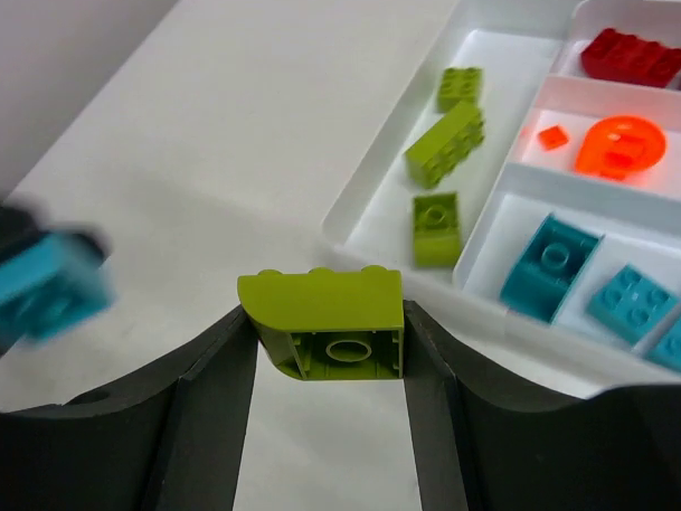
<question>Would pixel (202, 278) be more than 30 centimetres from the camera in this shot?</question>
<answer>yes</answer>
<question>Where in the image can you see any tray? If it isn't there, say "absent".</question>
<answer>(511, 50)</answer>
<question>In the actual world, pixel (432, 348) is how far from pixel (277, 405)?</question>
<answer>22.4 centimetres</answer>
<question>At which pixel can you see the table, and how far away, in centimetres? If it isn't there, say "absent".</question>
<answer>(209, 150), 43.8 centimetres</answer>
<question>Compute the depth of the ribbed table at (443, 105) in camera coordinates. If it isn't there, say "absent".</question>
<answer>absent</answer>
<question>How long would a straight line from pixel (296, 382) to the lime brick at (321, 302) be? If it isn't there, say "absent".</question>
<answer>19.6 centimetres</answer>
